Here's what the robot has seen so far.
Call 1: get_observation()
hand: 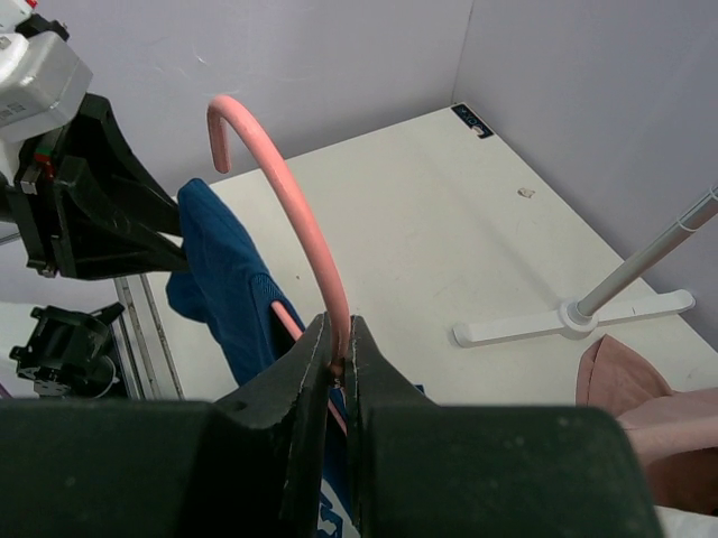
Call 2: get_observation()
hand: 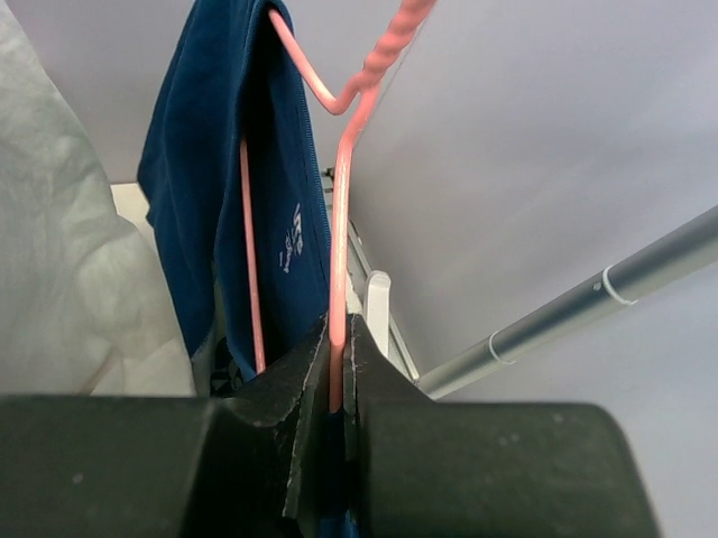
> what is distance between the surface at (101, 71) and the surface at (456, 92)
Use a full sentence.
The straight-line distance between the surface at (101, 71) and the surface at (456, 92) is 13.7 inches.
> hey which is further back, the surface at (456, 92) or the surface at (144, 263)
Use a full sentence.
Of the surface at (456, 92) and the surface at (144, 263), the camera is farther from the surface at (456, 92).
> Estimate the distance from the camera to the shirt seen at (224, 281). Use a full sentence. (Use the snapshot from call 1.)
The depth of the shirt seen at (224, 281) is 9.1 inches.
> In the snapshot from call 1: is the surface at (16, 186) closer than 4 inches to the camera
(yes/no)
No.
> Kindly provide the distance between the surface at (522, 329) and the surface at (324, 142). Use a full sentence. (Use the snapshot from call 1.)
The distance separating the surface at (522, 329) and the surface at (324, 142) is roughly 20.6 inches.
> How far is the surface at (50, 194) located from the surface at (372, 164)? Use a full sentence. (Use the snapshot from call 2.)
The segment joining the surface at (50, 194) and the surface at (372, 164) has a length of 16.4 inches.
